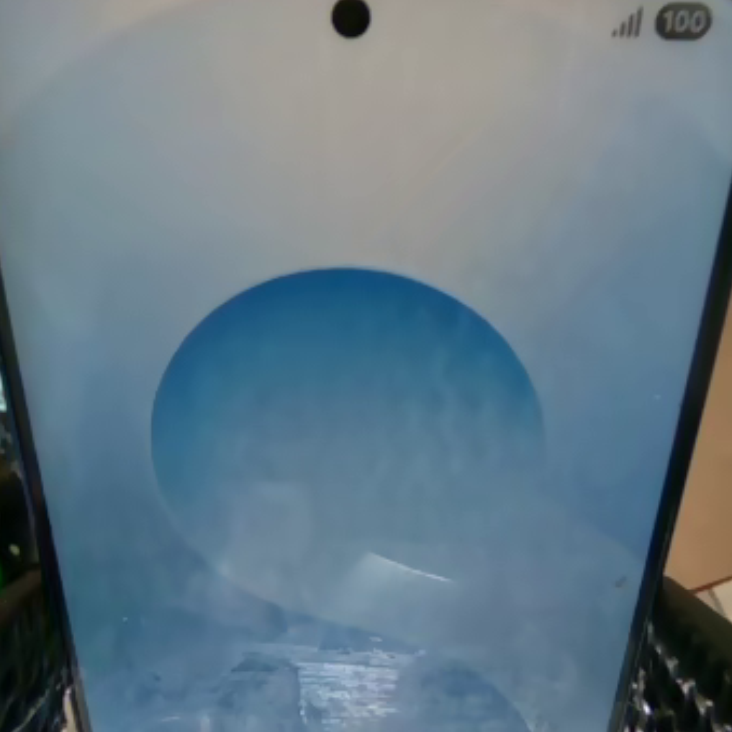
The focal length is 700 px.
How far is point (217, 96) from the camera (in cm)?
6.4
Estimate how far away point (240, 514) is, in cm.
8.1
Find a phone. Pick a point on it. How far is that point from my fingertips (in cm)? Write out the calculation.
Where the fingertips would meet: pixel (350, 614), depth ≈ 9.5 cm
Phone: pixel (359, 199), depth ≈ 6.7 cm
Forward = object depth − fingertip depth = 6.7 − 9.5 = -2.8 cm
Right of the fingertips ≈ 0.1 cm
Down from the fingertips ≈ -5.0 cm
Distance = √(forward² + right² + down²) = √((-2.8)² + 0.1² + (-5.0)²) = 5.7 cm
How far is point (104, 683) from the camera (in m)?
0.092
